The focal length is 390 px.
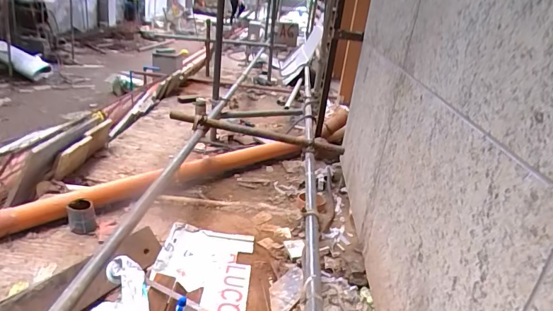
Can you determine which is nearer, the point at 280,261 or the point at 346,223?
the point at 280,261

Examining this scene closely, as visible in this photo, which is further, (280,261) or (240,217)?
(240,217)

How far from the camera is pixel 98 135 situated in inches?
87.86

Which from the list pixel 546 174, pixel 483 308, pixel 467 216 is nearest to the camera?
pixel 546 174

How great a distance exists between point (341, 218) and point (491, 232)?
1477 millimetres

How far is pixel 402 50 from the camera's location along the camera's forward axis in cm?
149.3

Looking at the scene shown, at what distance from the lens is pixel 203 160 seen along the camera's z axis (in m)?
2.493

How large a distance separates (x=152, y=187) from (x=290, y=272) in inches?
26.34

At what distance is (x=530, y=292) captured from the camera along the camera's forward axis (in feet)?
2.026

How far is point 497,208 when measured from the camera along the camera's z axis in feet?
2.419

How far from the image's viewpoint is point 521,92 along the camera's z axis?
70.3 cm

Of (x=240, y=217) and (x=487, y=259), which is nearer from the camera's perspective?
(x=487, y=259)

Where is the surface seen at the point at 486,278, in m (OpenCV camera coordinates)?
(0.398, 0.233, 0.743)

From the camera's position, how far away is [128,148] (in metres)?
2.583

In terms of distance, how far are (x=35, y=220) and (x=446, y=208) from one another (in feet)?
5.424

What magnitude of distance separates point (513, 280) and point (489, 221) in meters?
0.125

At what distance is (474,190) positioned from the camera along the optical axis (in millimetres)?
828

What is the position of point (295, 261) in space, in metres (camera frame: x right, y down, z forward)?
(0.083, 0.473, 1.740)

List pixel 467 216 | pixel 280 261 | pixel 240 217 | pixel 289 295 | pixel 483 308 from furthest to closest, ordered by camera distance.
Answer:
1. pixel 240 217
2. pixel 280 261
3. pixel 289 295
4. pixel 467 216
5. pixel 483 308

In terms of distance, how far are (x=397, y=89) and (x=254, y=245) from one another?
94.7 centimetres

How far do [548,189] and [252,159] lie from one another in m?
2.155

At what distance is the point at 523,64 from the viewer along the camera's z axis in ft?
2.322

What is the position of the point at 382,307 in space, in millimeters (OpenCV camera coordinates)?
(366, 526, 1357)
